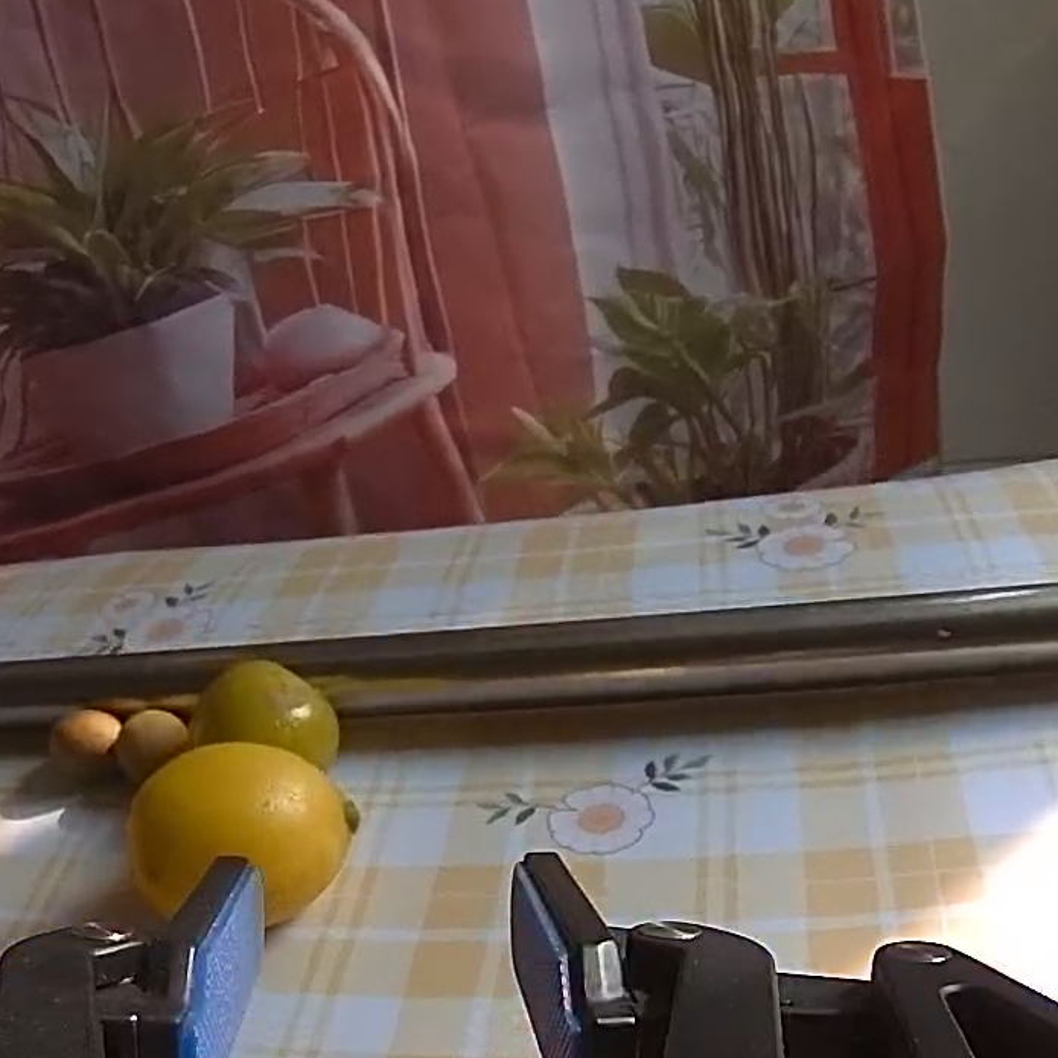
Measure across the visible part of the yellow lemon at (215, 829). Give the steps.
Real span ≈ 6.1 cm
Edges: (129, 821), (347, 842)
Span in pixels = √((347 - 129)² + (842 - 821)²) = 219 px
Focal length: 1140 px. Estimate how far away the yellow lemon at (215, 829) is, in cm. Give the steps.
Depth = focal length × real span / span in pixels = 1140 × 6.1 / 219 = 31.8 cm
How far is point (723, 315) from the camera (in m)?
0.864
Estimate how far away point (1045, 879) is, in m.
0.262
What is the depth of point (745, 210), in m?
0.831
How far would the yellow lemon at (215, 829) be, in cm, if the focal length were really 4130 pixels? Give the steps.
Depth = focal length × real span / span in pixels = 4130 × 6.1 / 219 = 115.0 cm
